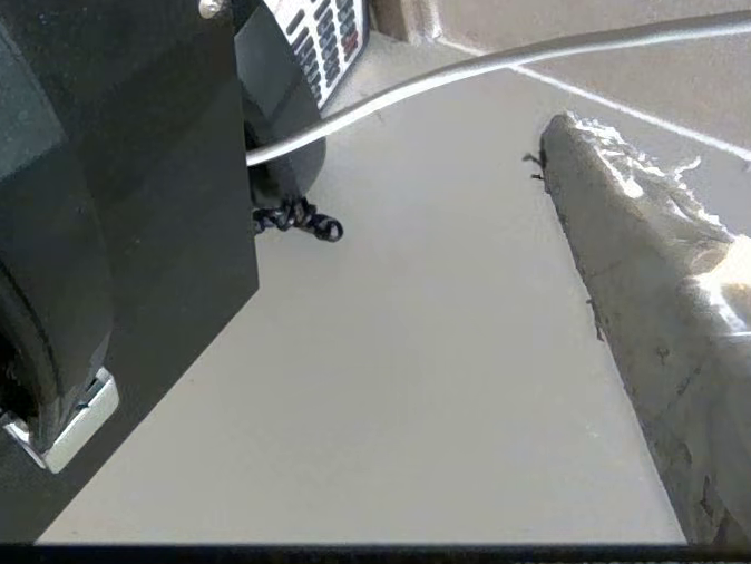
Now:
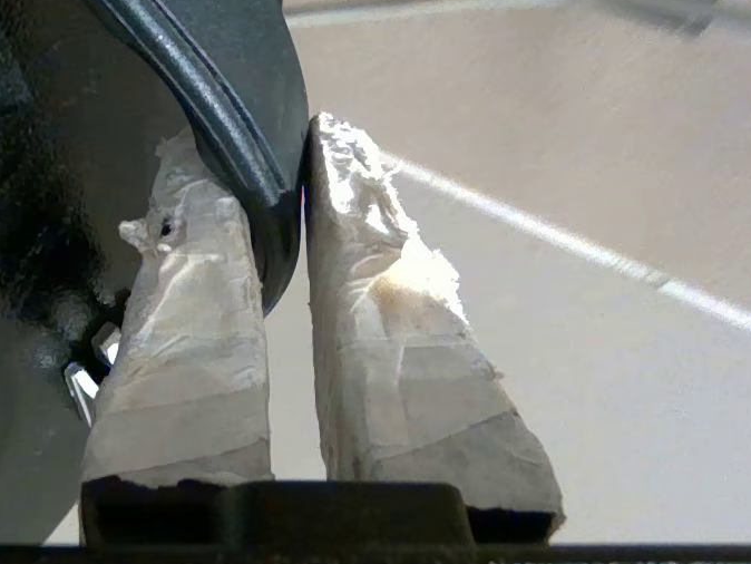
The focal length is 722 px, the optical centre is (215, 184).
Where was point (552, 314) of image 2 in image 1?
out of view
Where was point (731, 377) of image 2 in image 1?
out of view
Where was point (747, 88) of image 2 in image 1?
out of view
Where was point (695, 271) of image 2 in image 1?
out of view
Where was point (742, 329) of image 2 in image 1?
out of view
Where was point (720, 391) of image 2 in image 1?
out of view
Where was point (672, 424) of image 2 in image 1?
out of view
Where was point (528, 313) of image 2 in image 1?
out of view
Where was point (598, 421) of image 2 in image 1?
out of view
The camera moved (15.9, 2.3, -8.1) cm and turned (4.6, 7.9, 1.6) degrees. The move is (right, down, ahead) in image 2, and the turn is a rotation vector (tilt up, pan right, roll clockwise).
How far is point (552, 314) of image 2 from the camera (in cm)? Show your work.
Match in image 1: out of view, so can't triangulate
Estimated depth ≈ 46.1 cm
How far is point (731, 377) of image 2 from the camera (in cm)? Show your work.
Match in image 1: out of view, so can't triangulate
Estimated depth ≈ 42.9 cm
